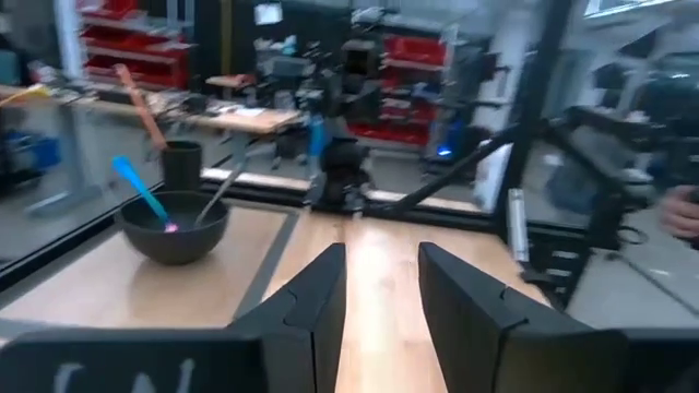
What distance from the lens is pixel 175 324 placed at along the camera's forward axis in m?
0.41

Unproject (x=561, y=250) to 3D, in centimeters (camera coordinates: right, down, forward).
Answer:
(48.5, 11.7, 81.1)

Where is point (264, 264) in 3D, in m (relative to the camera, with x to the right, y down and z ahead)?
(-0.137, 0.101, 0.554)

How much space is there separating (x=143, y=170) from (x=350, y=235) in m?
3.17

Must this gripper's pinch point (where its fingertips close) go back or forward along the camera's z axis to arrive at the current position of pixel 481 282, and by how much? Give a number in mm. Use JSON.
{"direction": "back", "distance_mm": 33}

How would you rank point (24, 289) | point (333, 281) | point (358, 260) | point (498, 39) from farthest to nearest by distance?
point (498, 39) > point (358, 260) > point (24, 289) > point (333, 281)

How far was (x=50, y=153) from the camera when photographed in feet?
9.32

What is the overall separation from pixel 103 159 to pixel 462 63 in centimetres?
402.6

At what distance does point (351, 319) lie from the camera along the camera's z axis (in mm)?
461

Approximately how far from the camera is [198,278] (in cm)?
49.8

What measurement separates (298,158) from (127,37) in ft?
9.37

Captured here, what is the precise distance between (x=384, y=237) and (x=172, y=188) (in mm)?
410

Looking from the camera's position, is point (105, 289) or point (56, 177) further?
point (56, 177)

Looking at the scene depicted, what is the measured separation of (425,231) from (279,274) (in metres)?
0.35

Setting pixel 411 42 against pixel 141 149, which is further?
pixel 411 42

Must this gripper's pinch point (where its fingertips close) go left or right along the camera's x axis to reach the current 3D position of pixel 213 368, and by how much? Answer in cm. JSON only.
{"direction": "left", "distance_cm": 2.4}

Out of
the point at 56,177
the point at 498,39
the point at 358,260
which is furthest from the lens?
the point at 498,39

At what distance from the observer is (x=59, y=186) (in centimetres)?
267.2

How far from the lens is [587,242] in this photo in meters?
0.81

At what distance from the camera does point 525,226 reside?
0.82 m

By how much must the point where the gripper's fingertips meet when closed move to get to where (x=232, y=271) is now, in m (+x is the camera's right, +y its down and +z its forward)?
(-0.189, 0.087, 0.416)

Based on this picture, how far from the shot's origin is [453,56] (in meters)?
4.28

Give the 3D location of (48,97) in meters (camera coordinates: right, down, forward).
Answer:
(-1.670, -0.563, 1.923)

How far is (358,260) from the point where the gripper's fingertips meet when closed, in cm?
50.8

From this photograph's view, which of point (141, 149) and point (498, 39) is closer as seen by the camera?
point (141, 149)

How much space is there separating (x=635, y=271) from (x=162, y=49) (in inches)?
209.47

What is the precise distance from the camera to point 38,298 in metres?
0.42
